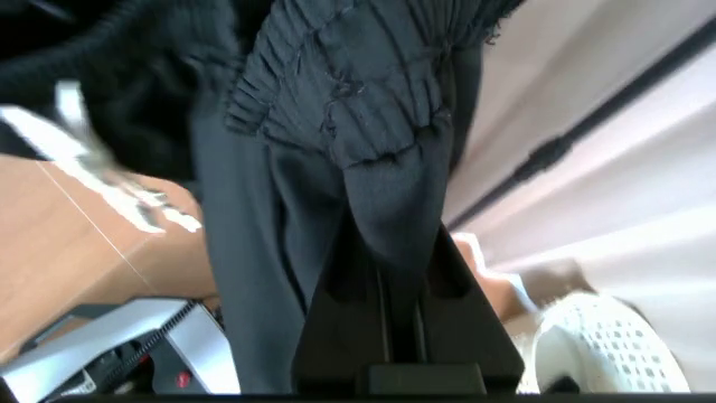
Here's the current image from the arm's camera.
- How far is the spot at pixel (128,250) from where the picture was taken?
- About 1.126 m
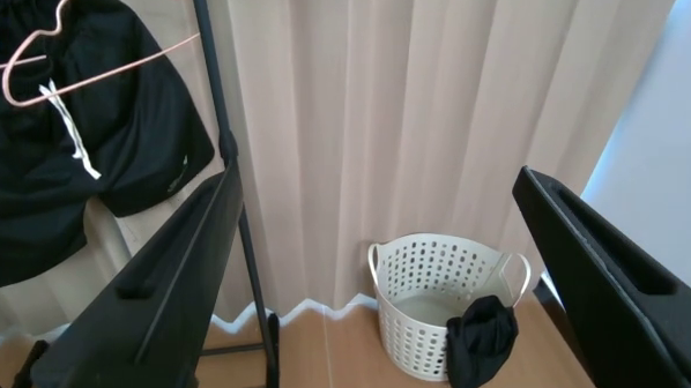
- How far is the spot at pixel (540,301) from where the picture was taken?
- About 1.497 m
